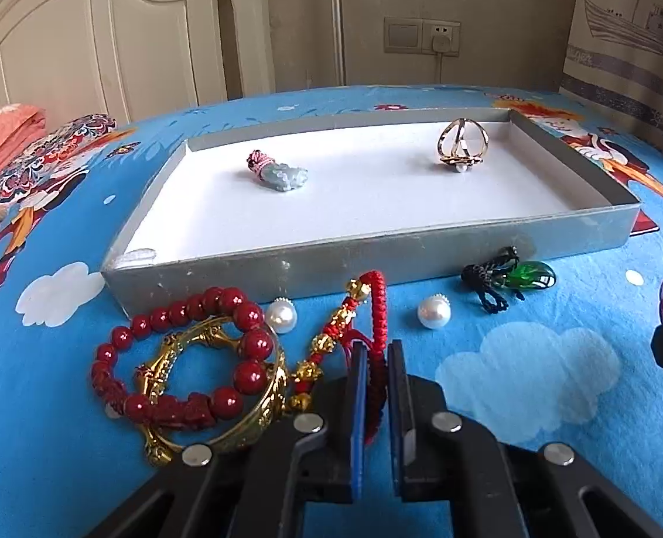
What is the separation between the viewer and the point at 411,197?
0.727ft

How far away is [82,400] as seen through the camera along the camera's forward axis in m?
0.129

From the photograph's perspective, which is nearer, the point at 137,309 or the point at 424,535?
the point at 424,535

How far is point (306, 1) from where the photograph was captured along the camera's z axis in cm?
66.1

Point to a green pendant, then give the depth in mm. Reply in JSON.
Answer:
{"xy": [532, 275], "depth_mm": 153}

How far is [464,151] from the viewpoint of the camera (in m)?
0.260

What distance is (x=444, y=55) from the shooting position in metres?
0.701

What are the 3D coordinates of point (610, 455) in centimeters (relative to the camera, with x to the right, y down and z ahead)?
(9.8, 6.9, 8.8)

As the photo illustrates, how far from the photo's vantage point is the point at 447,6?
623mm

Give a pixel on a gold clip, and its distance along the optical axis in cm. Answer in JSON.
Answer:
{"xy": [462, 144], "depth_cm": 26.8}

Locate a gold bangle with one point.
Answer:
(239, 424)

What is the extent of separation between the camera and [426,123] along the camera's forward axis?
0.925 ft

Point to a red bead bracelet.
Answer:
[186,348]

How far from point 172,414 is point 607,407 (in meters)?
0.160

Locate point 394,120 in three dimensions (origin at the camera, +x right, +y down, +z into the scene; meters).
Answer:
(0.050, -0.124, 0.280)

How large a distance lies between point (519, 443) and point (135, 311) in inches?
6.89

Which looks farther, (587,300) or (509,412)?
(587,300)

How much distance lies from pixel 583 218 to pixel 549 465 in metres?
0.141

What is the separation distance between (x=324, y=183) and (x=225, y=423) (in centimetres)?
17.5

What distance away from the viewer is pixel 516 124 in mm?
273

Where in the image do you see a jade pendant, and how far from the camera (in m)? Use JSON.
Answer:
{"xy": [278, 171], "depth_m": 0.238}

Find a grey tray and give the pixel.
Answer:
(356, 266)

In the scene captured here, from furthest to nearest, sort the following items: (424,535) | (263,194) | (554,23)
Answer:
(554,23) > (263,194) > (424,535)
